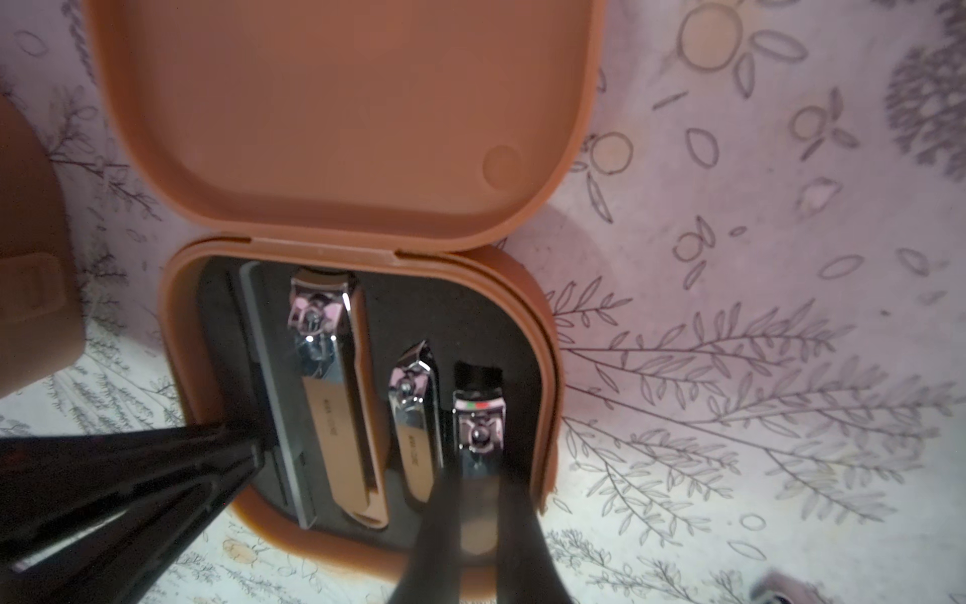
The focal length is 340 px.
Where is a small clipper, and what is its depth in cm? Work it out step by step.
Pixel: (414, 382)
Endpoints: (394, 423), (439, 420)
Size in pixels = sqrt((439 - 394)**2 + (423 - 420)**2) = 45 px
True size ~ 1.2 cm
Depth = focal length * true size / size in pixels = 340 * 1.2 / 45 = 9.1 cm
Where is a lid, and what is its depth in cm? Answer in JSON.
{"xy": [384, 124], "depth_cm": 7.1}
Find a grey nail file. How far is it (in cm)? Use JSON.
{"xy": [287, 413], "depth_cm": 10.3}
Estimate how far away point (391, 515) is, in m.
0.113
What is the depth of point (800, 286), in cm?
7.5
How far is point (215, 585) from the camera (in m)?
0.184
